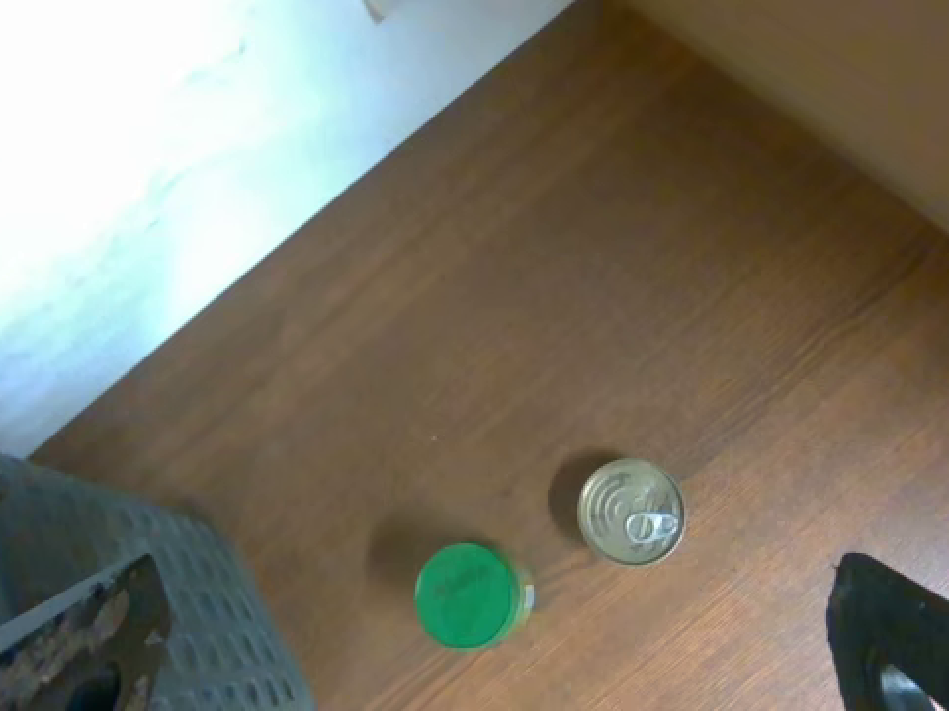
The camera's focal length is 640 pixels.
> How do I reposition the tool tip sideways and up or down so it's aimed at the green-lidded jar?
Left: 1.9 centimeters; down: 23.9 centimeters.
> In this wrist-cam shot, is the tin can at (629, 496) right of the fingers? Answer yes or no.
Yes.
> How far off is the green-lidded jar from whoever took this picture?
41.3 centimeters.
> Going 60 centimeters along the direction the fingers point: short of the tin can at (629, 496) still? Answer yes or no.
No.
